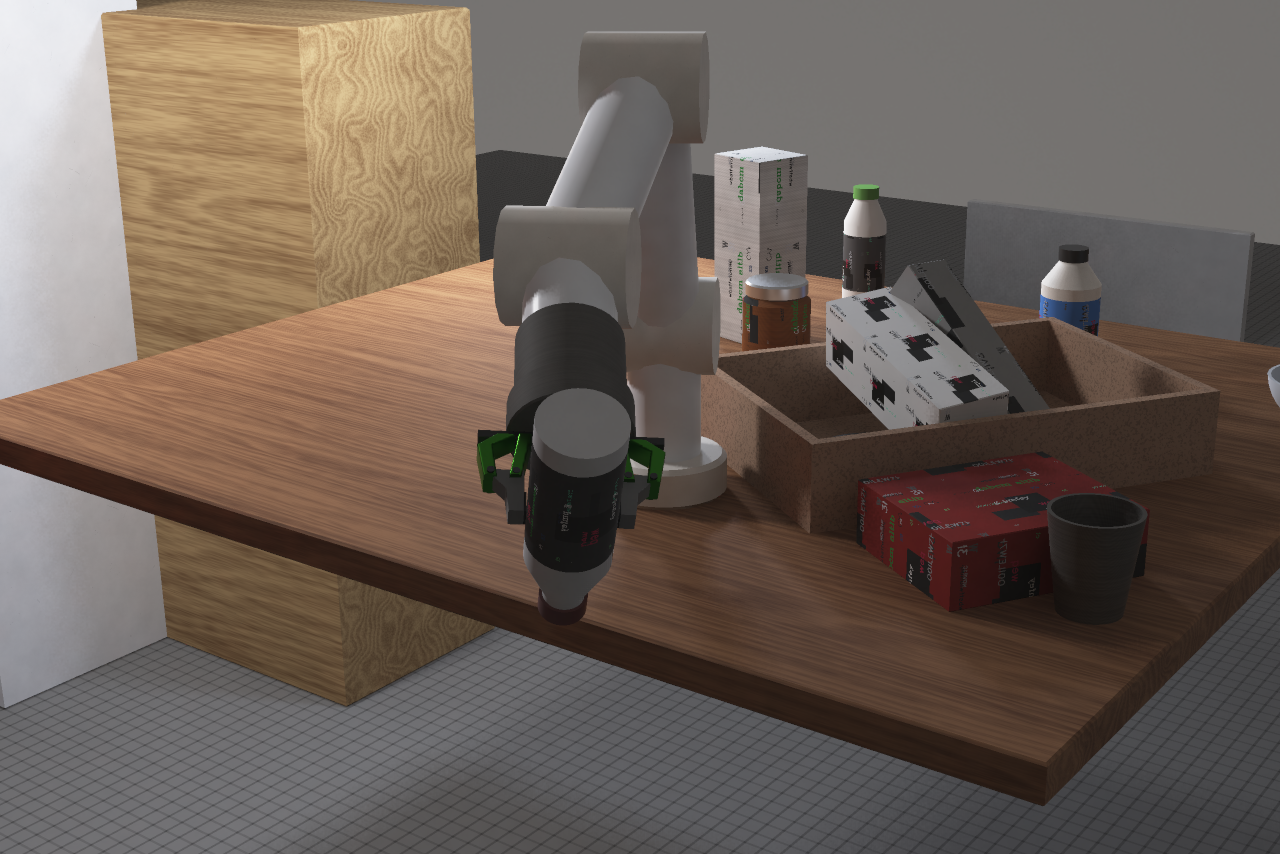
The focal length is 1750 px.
<question>the depth at the box at (x=757, y=223)? Tell me briefly.</question>
<answer>1.84 m, roughly.</answer>
<question>What distance is there between the cup at (x=1093, y=554) and the bottle at (x=864, y=243)? Tell me briefly.</question>
<answer>Looks like 0.89 m.</answer>
<question>Which has the larger distance to the camera, the bottle at (x=864, y=243) or the point at (x=710, y=702)? Tell me briefly.</question>
<answer>The point at (x=710, y=702) is further.</answer>
<question>hey which is further back, the point at (x=1171, y=421) or the point at (x=1091, y=504)
Tell me briefly.</question>
<answer>The point at (x=1171, y=421) is the farther one.</answer>
<question>I'd like the distance from the camera to the cup at (x=1093, y=554). Tell me briefly.</question>
<answer>It's about 1.20 m away.</answer>
<question>Seen from the camera, which is farther off, the point at (x=1014, y=343) or the point at (x=897, y=522)? Tell me briefly.</question>
<answer>The point at (x=1014, y=343) lies farther out.</answer>
<question>i need the depth for the point at (x=46, y=795)
Tell me briefly.</question>
<answer>Around 2.57 m.</answer>
